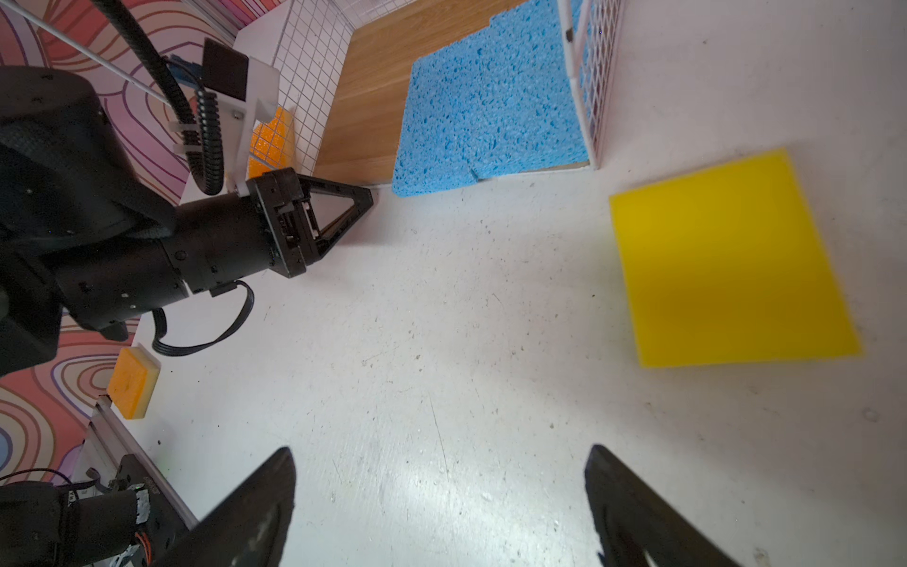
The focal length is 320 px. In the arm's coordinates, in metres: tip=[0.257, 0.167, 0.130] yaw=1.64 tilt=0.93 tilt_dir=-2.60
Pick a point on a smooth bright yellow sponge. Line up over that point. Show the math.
Smooth bright yellow sponge: at (732, 288)
Where the gripper would land: (533, 431)
Error right in the picture ≈ 0.099 m
Error up in the picture ≈ 0.058 m
Picture right, in the arm's axes = (cos(yaw), sin(yaw)) = (cos(1.64), sin(1.64)) = (-0.069, 0.998)
Picture up, in the arm's axes = (-sin(yaw), cos(yaw)) = (-0.998, -0.069)
Move = error right × picture right + error up × picture up = 0.099 × (-0.069, 0.998) + 0.058 × (-0.998, -0.069) = (-0.065, 0.095) m
Goal = tip + move = (0.257, 0.167) + (-0.065, 0.095) = (0.192, 0.262) m
Distance to move = √((-0.065)² + 0.095²) = 0.115 m
Lined up before moving (within 0.02 m)? 0.115 ≥ 0.02, so no
